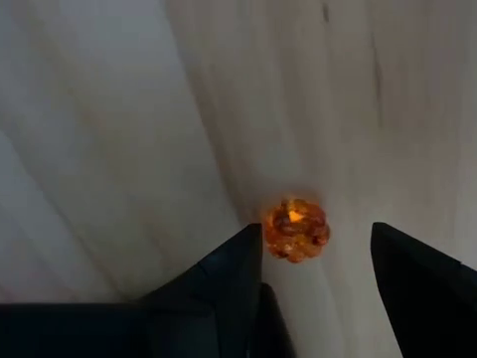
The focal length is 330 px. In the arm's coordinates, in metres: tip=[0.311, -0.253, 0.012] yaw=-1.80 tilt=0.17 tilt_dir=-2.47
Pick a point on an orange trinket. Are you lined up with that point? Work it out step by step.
Orange trinket: pixel (296, 231)
Spot straight below the gripper: (309, 227)
Gap right in the image ≈ -0.005 m
Gap up in the image ≈ 0.000 m
Image right, in the arm's axes = (cos(yaw), sin(yaw)) = (cos(-1.80), sin(-1.80)) = (-0.227, -0.974)
Image up, in the arm's axes = (-sin(yaw), cos(yaw)) = (0.974, -0.227)
Move = gap right · image right + gap up · image up = -0.005 · (-0.227, -0.974) + 0.000 · (0.974, -0.227) = (0.001, 0.005) m
Target = tip + move = (0.311, -0.253) + (0.001, 0.005) = (0.312, -0.248) m
Length of the move = √(0.001² + 0.005²) = 0.005 m
Lined up (within 0.02 m)? 0.005 < 0.02, so yes
